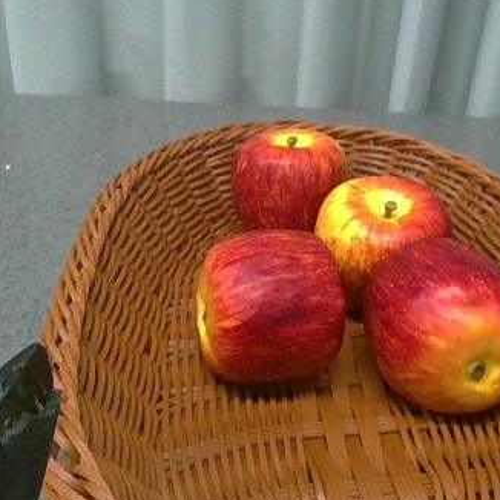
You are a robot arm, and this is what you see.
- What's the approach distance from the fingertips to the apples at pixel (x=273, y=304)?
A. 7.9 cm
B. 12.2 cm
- B. 12.2 cm
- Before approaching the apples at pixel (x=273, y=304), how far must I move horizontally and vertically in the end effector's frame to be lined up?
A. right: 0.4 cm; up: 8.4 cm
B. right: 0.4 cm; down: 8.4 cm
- B. right: 0.4 cm; down: 8.4 cm
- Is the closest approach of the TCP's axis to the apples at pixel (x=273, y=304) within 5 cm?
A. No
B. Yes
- A. No
